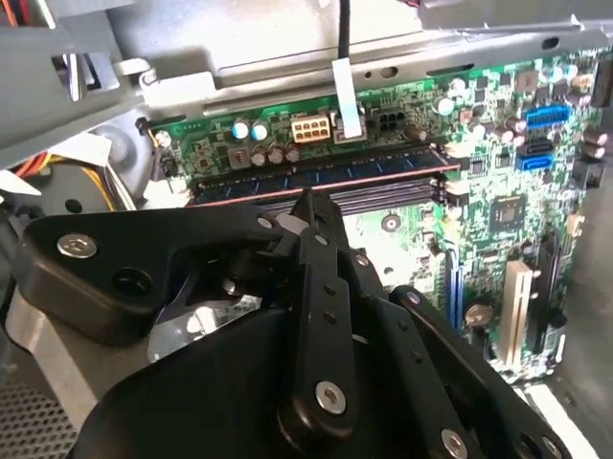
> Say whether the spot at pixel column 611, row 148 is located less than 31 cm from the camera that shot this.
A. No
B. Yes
B.
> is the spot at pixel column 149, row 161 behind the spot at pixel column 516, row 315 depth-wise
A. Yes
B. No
B.
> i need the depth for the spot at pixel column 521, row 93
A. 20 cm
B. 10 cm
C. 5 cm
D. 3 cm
A.
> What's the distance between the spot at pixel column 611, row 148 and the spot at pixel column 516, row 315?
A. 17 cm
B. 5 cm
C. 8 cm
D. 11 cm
D.
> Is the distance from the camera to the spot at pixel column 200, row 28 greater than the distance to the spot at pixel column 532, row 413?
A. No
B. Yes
B.
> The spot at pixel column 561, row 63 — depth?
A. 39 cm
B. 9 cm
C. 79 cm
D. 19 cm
D.
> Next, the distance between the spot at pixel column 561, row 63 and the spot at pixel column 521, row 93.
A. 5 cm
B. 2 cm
B.
